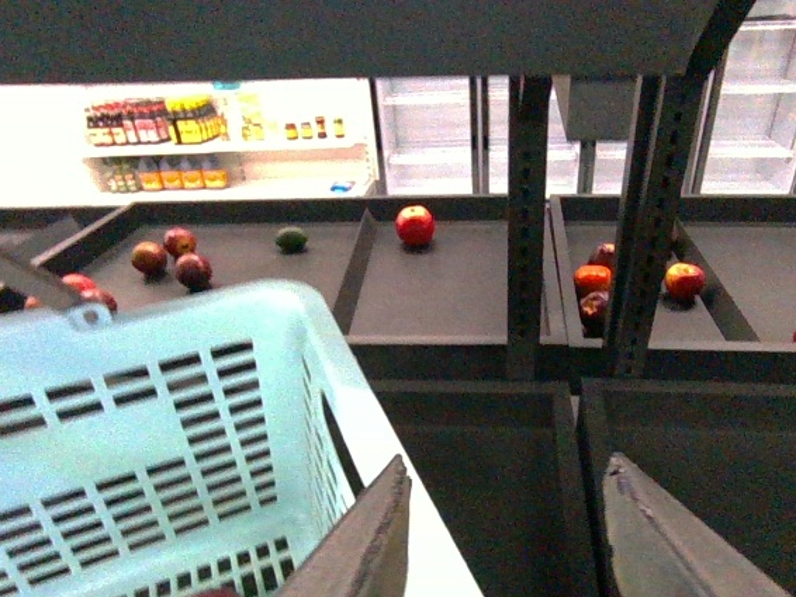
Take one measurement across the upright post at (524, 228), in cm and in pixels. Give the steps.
Real span ~ 4.3 cm
Edges: (509, 228), (542, 228)
Span in the image = 542 - 509 = 33 px
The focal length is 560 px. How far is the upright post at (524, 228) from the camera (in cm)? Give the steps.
Distance from the camera = focal length * real span / span in the image = 560 * 4.3 / 33 = 73.0 cm
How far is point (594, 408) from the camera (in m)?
0.75
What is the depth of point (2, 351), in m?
0.30
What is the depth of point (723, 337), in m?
0.98
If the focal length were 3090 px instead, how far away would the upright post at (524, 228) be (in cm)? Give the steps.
Distance from the camera = focal length * real span / span in the image = 3090 * 4.3 / 33 = 402.6 cm
